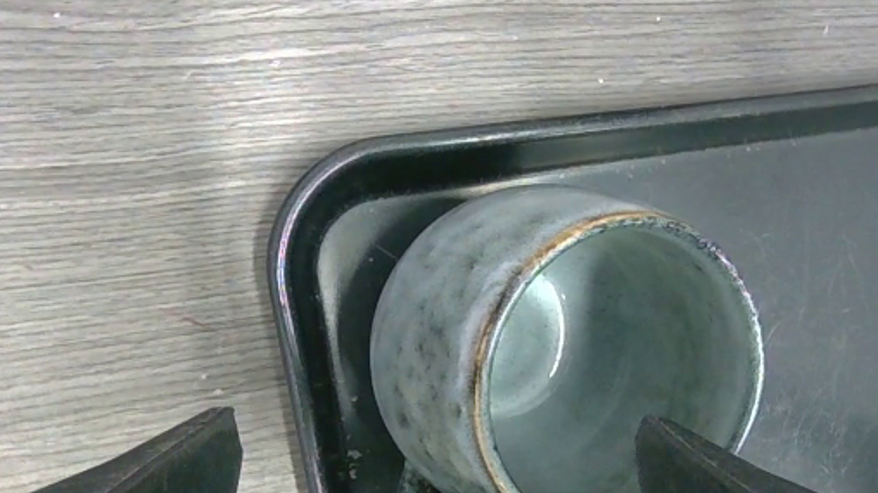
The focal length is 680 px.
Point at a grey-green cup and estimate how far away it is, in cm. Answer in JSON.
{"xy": [552, 315], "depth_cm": 23.1}
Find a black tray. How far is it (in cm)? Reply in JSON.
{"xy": [847, 199], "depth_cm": 28.3}
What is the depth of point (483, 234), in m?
0.158
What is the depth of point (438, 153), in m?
0.199
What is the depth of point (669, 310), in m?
0.194
